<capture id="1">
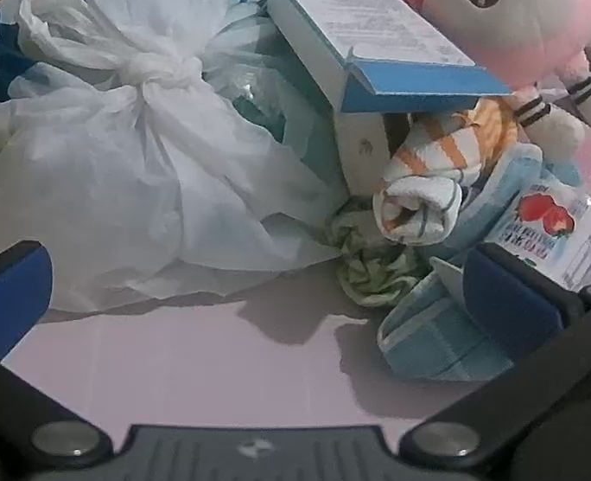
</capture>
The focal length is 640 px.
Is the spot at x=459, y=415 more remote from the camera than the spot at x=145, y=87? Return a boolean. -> false
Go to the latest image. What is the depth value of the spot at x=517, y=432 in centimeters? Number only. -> 6.7
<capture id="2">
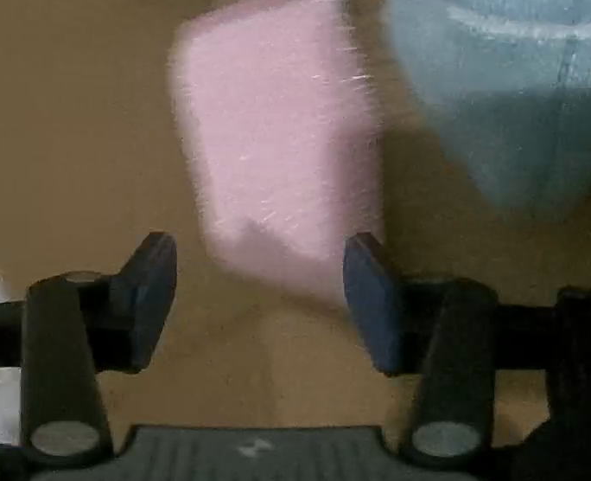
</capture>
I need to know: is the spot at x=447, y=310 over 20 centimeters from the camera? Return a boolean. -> false
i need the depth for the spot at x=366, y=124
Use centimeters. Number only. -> 22.8
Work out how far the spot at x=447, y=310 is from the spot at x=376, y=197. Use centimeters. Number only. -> 14.7
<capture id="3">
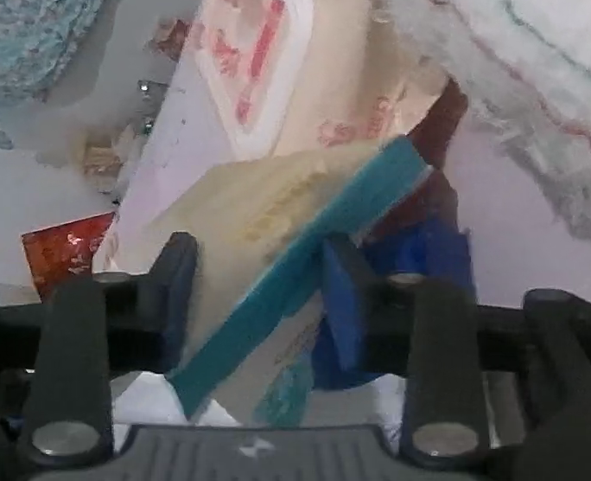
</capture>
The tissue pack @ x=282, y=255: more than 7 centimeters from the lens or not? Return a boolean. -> true
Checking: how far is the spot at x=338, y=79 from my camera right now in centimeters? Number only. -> 19.9
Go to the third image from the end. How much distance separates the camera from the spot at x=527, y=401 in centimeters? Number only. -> 7.2
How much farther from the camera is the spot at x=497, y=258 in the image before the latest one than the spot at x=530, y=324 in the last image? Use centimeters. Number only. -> 11.2
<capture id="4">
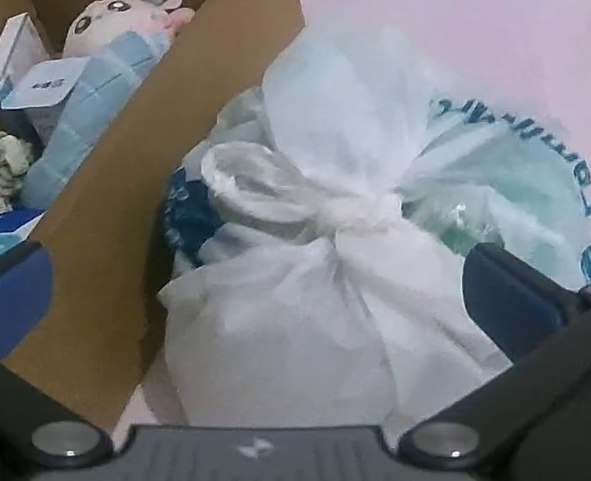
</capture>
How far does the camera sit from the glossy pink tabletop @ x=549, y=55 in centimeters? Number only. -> 44.4
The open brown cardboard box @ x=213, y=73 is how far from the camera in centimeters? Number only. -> 38.5
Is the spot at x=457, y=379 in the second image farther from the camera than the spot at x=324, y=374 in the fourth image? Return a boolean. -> false
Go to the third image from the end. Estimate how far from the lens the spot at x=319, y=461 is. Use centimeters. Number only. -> 6.1
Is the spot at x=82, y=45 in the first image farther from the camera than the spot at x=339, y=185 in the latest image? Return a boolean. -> false
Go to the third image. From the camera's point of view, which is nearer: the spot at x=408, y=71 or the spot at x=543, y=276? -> spot at x=543, y=276
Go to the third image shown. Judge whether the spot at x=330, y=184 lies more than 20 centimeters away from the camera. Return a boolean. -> false
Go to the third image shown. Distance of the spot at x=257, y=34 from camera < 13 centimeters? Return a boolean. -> false
